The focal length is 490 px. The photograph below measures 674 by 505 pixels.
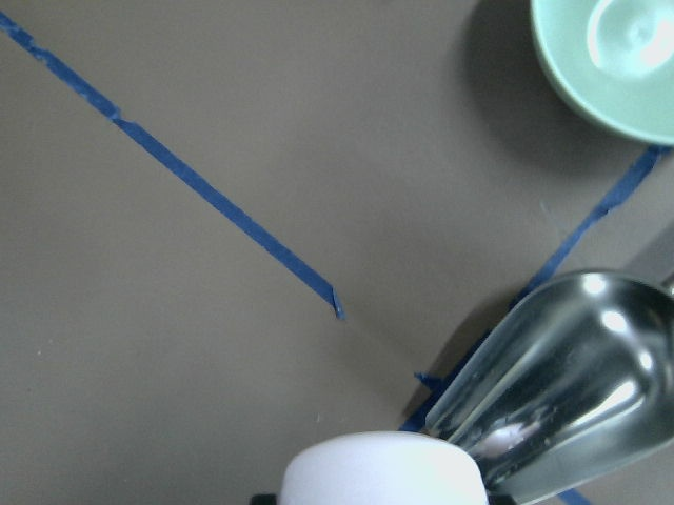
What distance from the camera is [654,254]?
0.268 metres

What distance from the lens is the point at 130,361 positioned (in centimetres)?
32.7

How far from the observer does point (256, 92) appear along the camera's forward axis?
0.987 ft

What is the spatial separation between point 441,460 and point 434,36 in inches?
9.30

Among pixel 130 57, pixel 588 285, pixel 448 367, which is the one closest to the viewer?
pixel 588 285

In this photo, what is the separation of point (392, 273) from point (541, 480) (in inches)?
5.46

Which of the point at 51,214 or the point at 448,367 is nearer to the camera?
the point at 448,367

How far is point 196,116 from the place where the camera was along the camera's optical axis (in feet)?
1.012

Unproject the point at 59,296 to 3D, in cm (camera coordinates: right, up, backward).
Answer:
(-19.1, -3.1, -33.3)

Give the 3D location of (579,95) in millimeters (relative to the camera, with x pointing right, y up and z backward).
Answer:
(116, 75, -234)

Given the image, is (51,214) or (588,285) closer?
(588,285)

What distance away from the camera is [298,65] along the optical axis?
11.63 inches

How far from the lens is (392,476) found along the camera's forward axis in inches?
4.79

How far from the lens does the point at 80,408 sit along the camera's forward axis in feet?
1.101

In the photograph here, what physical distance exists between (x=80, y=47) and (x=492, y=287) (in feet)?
0.997

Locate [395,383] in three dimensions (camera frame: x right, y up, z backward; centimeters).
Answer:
(3.5, -8.1, -29.8)

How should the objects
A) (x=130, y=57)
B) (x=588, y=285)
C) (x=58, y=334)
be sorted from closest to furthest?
1. (x=588, y=285)
2. (x=130, y=57)
3. (x=58, y=334)

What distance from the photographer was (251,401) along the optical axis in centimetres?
31.4

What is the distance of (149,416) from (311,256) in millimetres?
156

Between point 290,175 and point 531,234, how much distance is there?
14.7 centimetres

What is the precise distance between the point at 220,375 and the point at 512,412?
0.587 feet

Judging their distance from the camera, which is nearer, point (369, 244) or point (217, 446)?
point (369, 244)

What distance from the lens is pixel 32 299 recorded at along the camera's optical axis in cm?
33.7
